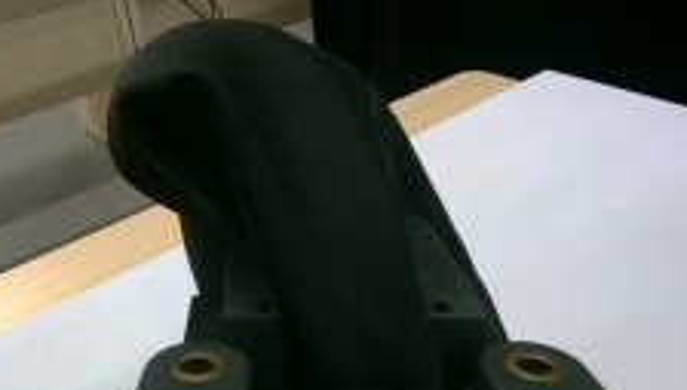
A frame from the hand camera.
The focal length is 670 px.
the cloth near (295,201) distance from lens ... 8.4 cm
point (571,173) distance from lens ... 54.4 cm
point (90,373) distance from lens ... 37.9 cm
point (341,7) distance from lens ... 152.8 cm
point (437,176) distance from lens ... 55.0 cm
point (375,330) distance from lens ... 7.8 cm
